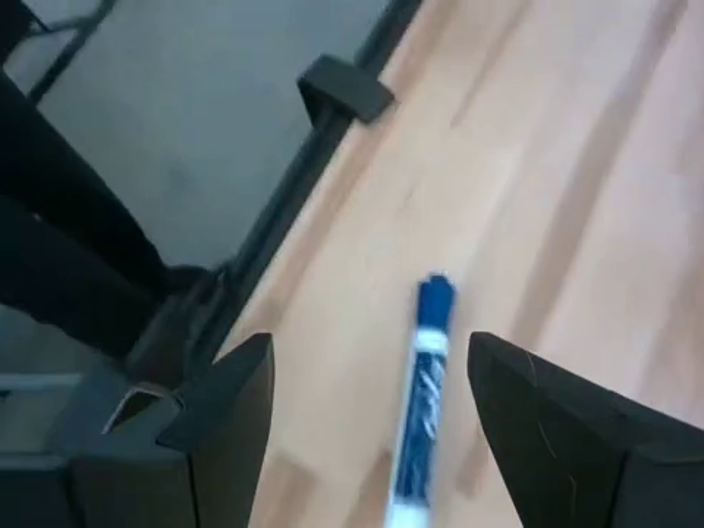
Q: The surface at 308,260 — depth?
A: 26.3 centimetres.
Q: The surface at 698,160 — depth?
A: 24.8 centimetres.
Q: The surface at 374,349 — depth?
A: 24.0 centimetres.
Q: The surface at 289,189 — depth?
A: 28.1 centimetres.
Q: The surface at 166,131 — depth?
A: 131.6 centimetres.
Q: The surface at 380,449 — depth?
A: 22.3 centimetres.
